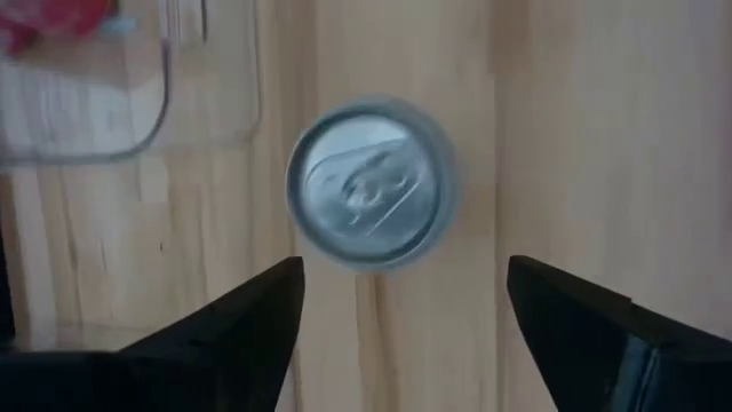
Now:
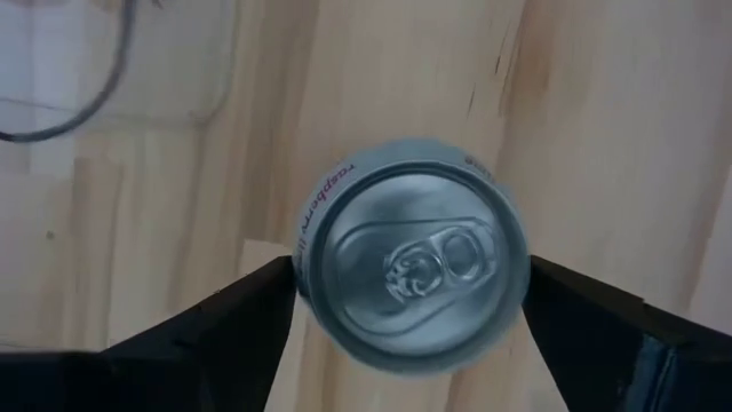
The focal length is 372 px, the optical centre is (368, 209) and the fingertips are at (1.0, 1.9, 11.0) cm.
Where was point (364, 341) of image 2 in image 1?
[339, 248]
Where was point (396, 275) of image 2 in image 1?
[350, 193]
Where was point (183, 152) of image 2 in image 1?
[238, 163]
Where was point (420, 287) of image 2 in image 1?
[368, 199]
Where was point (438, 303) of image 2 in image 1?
[383, 212]
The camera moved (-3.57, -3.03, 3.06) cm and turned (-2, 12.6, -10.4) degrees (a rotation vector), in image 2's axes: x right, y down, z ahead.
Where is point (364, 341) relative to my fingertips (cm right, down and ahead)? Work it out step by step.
Same point in image 1: (339, 248)
Lens distortion: small
Corrected for the turn = (339, 248) rotated by (2, -12.6, 10.4) degrees = (249, 223)
Shift in y = 223 - 341 = -118 px
Pixels from centre = 223 - 209 = 14 px
Depth = (focal length × move down - pixels from centre × move ahead) / shift = (372 × (-3.03) - 14 × 3.06) / (-118) = (-1127.16 - 42.84) / (-118) = -1170 / (-118) = 9.9 cm
Right of the camera = (x - centre x) × depth / focal length = (364 - 368) × 9.9 / 372 = -0.1 cm
Down from the camera = (y - centre y) × depth / focal length = (341 - 209) × 9.9 / 372 = 3.5 cm
Offset = (right, down, depth) - fingertips = (-0.1, 3.5, 9.9) - (1.0, 1.9, 11.0) = (-1.1, 1.6, -1.1) cm
Between the fingers? maybe
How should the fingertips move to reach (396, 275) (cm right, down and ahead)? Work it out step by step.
Same point in image 1: (350, 193)
Lens distortion: small
Corrected for the turn = (350, 193) rotated by (2, -12.6, 10.4) degrees = (271, 168)
Shift in x = 271 - 396 = -125 px
Pixels from centre = 271 - 368 = -97 px
Depth = (focal length × move right - pixels from centre × move ahead) / shift = (372 × (-3.57) - (-97) × 3.06) / (-125) = (-1328.04 - (-296.82)) / (-125) = -1031.22 / (-125) = 8.2 cm
Right of the camera = (x - centre x) × depth / focal length = (396 - 368) × 8.2 / 372 = 0.6 cm
Down from the camera = (y - centre y) × depth / focal length = (275 - 209) × 8.2 / 372 = 1.5 cm
Offset = (right, down, depth) - fingertips = (0.6, 1.5, 8.2) - (1.0, 1.9, 11.0) = (-0.4, -0.4, -2.8) cm
Between the fingers? maybe
